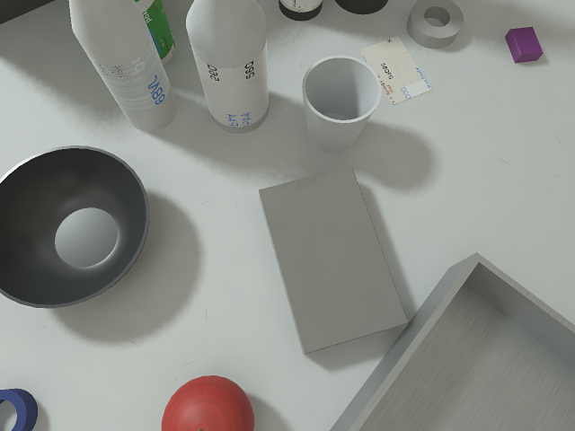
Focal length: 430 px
> Give the 3D distance separating the card at [395, 70] and the bowl at [69, 225]. Reply in plain English.
I'd say 0.412 meters.
> From where this photo was taken, how far away is the block at [524, 45]? Reply in plain English.
It's roughly 0.522 meters from the lens.
> Range to the box at [330, 260]? Reply in plain English.
It's 0.415 meters away.
> Which is further into the scene, the point at [357, 86] or the card at [395, 70]? Reply in plain English.
My answer is the card at [395, 70].
> i need the depth for the point at [350, 377]
Reply in plain English.
Roughly 0.411 meters from the viewpoint.
> From the camera's viewpoint, is the point at [301, 11] closer in than the bowl at [69, 225]?
Nope
> whether the point at [145, 97] is farther from the viewer than the point at [375, 48]
Nope
